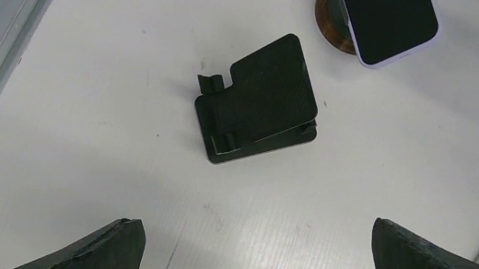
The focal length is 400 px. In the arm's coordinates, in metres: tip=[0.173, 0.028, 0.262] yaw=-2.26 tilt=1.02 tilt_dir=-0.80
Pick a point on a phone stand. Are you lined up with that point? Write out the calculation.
Phone stand: pixel (328, 7)
Where the gripper would land if lowered vertically: (215, 229)
Gap right in the image ≈ 0.116 m
Gap up in the image ≈ 0.235 m
Image right, in the arm's axes = (cos(yaw), sin(yaw)) = (cos(-2.26), sin(-2.26)) = (-0.636, -0.772)
Image up, in the arm's axes = (-sin(yaw), cos(yaw)) = (0.772, -0.636)
Move = gap right × image right + gap up × image up = 0.116 × (-0.636, -0.772) + 0.235 × (0.772, -0.636) = (0.108, -0.239) m
Goal = tip + move = (0.173, 0.028) + (0.108, -0.239) = (0.281, -0.211) m
Distance to move = √(0.108² + (-0.239)²) = 0.262 m
Lined up (within 0.02 m)? 0.262 ≥ 0.02, so no
